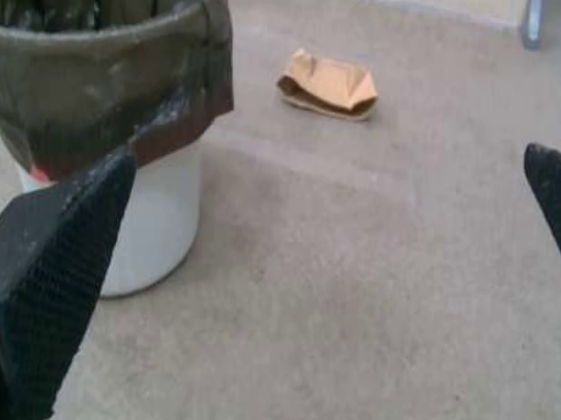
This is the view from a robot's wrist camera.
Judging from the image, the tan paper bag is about 187 millimeters long.
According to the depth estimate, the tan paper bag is 881 millimeters from the camera.
